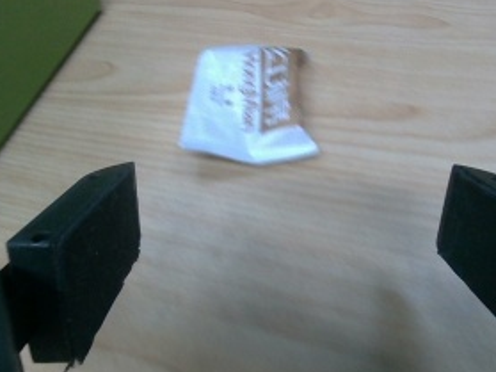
Prompt: Would you mind estimating how wide the white sachet at <240, 127> is? (in cm) Reply in plain English.
Response: Approximately 4.4 cm.

Prompt: Work out how far the white sachet at <240, 127> is from the camera's viewpoint. (in cm) Reply in plain English.
Response: Looks like 14.6 cm.

